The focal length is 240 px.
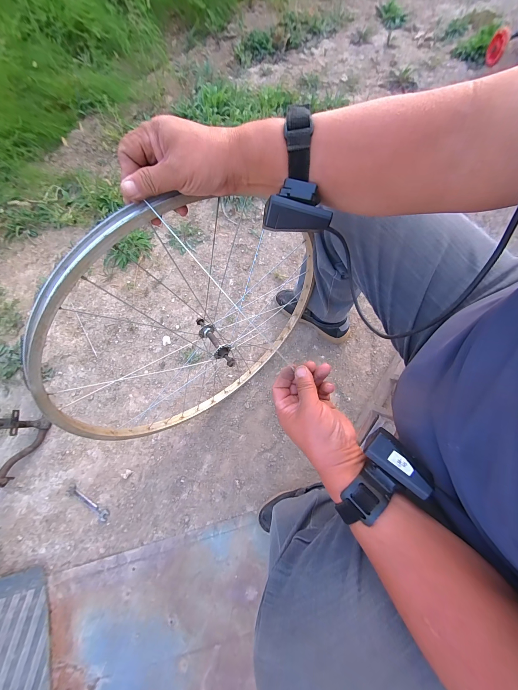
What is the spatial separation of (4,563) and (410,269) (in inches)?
45.84

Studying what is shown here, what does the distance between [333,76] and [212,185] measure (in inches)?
58.32

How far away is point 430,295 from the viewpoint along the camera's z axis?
13.81 inches

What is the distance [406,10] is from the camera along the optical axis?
46.74 inches

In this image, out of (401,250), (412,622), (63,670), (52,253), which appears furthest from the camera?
(52,253)

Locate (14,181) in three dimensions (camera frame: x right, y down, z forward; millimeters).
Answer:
(-1029, -691, 1027)

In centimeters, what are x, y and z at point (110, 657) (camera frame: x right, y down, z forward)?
(-34.8, 73.0, 57.0)

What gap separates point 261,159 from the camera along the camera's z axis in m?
0.242

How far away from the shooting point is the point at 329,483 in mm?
272

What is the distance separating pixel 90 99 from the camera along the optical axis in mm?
1161

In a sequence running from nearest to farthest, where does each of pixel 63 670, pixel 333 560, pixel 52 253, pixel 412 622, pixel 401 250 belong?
1. pixel 412 622
2. pixel 333 560
3. pixel 401 250
4. pixel 63 670
5. pixel 52 253

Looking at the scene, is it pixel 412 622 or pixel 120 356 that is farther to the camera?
pixel 120 356

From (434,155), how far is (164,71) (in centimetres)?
165.9

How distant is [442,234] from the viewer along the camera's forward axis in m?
0.331

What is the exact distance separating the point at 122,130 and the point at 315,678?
169.5 cm

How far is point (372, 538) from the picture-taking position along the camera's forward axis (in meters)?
0.236

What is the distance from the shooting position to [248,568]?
62.5 cm

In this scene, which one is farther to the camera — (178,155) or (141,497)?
(141,497)

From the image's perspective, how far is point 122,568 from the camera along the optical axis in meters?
0.639

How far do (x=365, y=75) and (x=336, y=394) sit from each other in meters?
1.478

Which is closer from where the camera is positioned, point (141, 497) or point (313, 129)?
point (313, 129)

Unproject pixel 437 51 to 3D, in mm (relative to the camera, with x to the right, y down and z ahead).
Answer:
(784, -1287, 1071)

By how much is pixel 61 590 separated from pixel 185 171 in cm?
98.2
